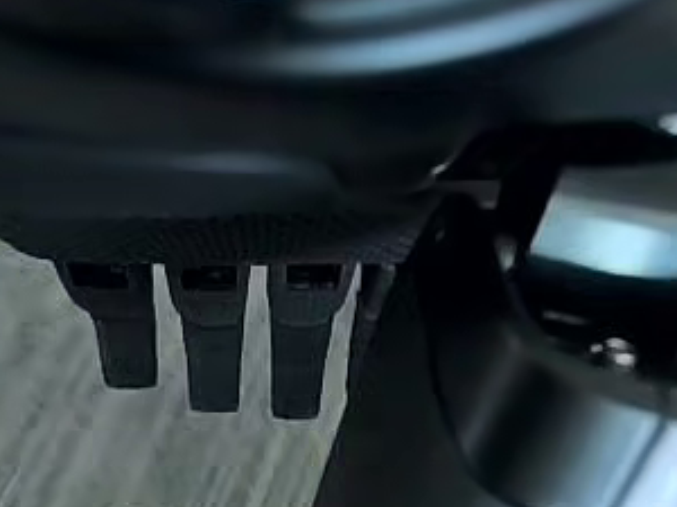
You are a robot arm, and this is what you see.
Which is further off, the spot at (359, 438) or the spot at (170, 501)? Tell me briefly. It's the spot at (170, 501).
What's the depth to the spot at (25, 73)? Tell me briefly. Depth: 49 millimetres.
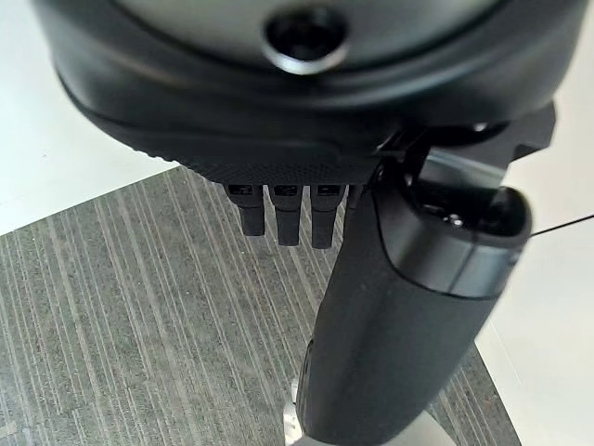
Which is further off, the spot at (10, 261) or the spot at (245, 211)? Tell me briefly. It's the spot at (10, 261).
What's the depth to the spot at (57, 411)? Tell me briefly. Depth: 519 millimetres.
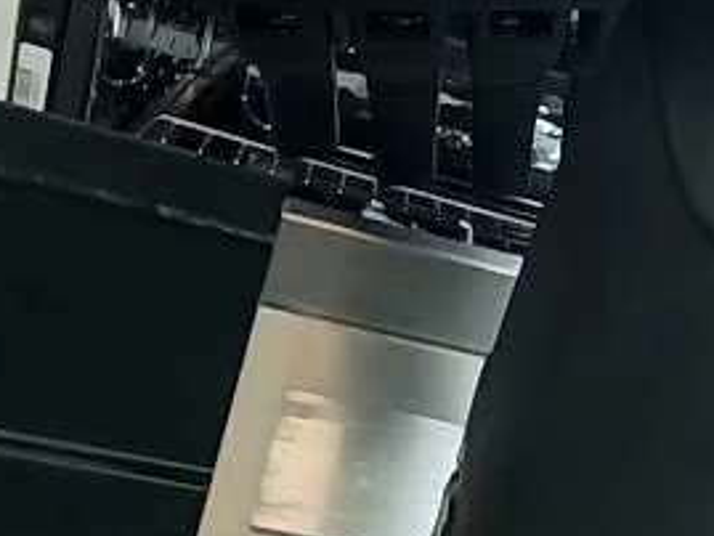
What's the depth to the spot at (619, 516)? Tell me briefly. Depth: 72 millimetres.
